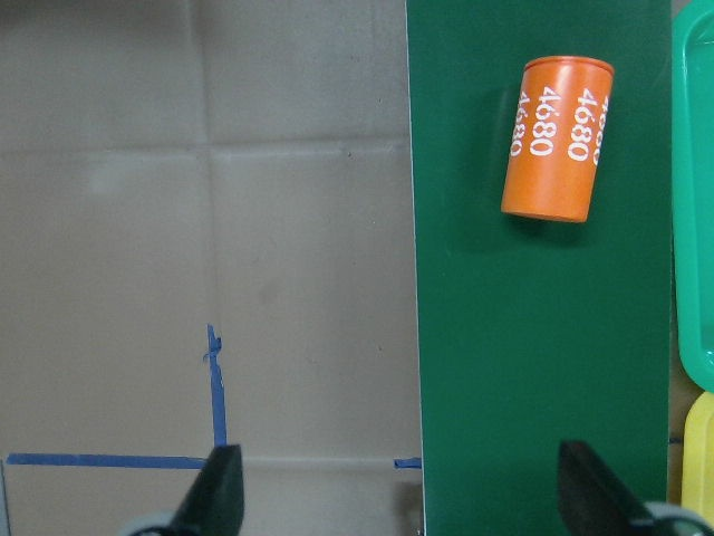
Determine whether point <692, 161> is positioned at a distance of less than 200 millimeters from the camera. No.
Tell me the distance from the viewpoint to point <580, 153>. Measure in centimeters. About 27.1 centimeters.
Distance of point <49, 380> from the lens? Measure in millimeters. About 419 millimeters.
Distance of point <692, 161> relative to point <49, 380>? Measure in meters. About 0.517 meters.
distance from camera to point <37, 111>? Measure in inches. About 15.7 inches.
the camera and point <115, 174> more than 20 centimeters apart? Yes.
